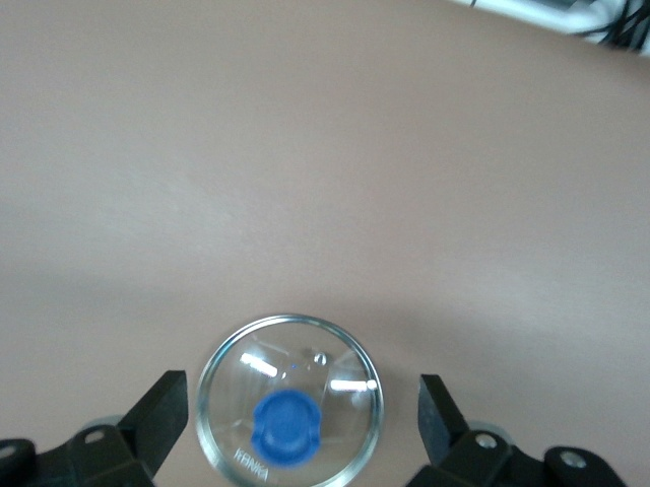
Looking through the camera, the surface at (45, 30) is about 37.5 centimeters away.
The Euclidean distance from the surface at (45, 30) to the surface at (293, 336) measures 37.6 centimeters.
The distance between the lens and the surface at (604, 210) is 38.8 centimeters.
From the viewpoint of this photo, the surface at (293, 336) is 36.5 centimeters away.
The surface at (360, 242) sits 37.6 centimeters from the camera.
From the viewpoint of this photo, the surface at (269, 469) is 35.8 centimeters away.
